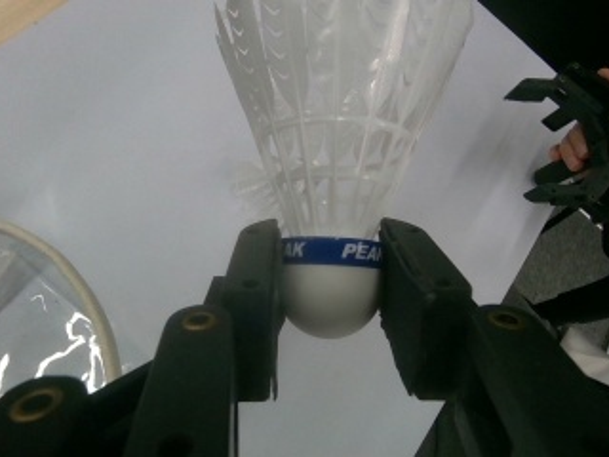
What depth would a depth sensor at the camera report for pixel (10, 198), in centimeters?
31.1
How far does pixel (10, 198) sit from pixel (139, 101), in centimeters?
13.1
what is distance of pixel (549, 119) to the camera
Answer in centimeters.
40.9
